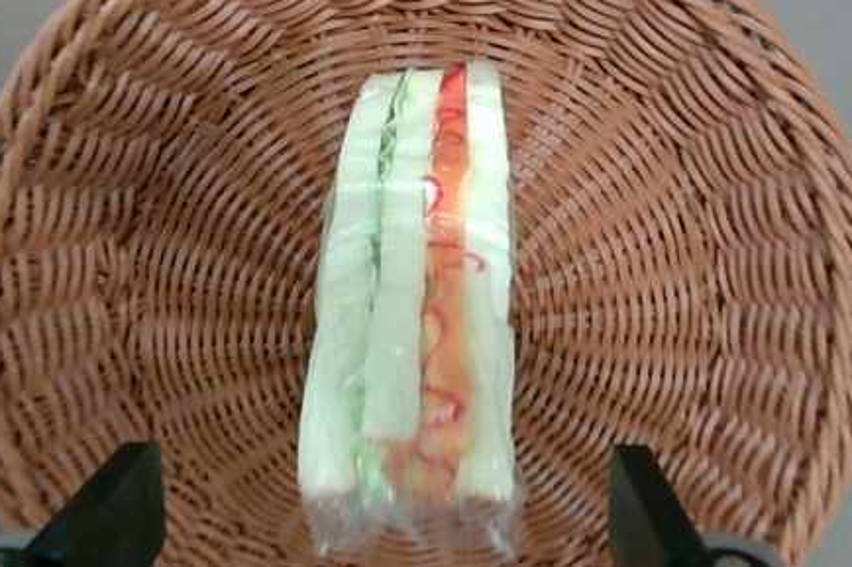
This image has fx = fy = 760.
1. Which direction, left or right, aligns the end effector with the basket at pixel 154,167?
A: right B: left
B
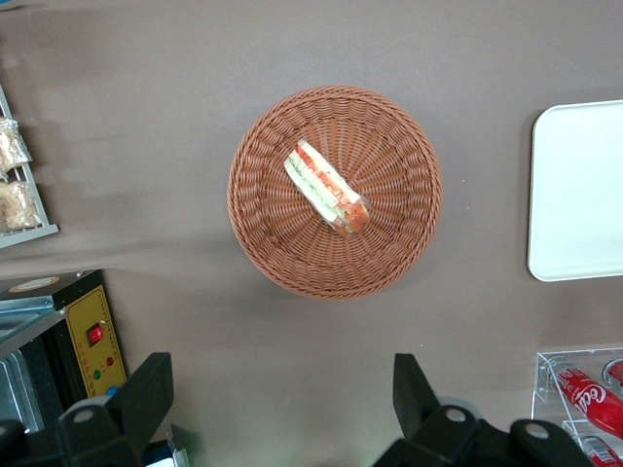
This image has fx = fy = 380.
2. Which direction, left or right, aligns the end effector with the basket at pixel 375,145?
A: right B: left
A
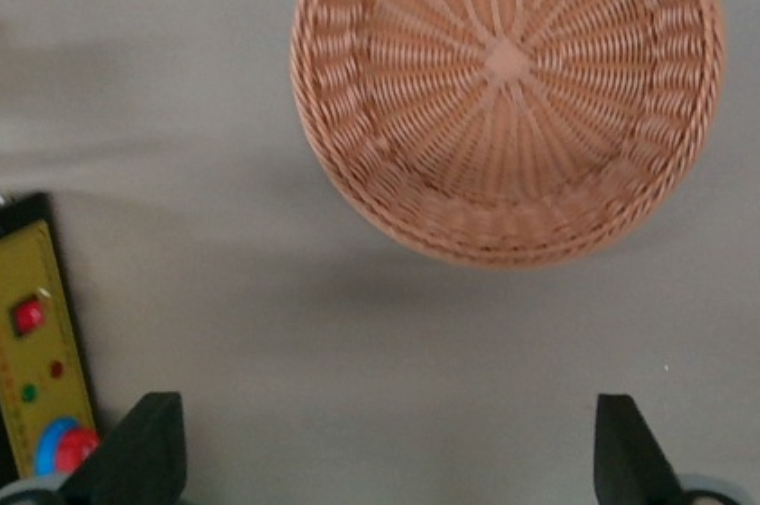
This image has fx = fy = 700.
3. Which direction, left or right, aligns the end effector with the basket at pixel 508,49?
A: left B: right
B
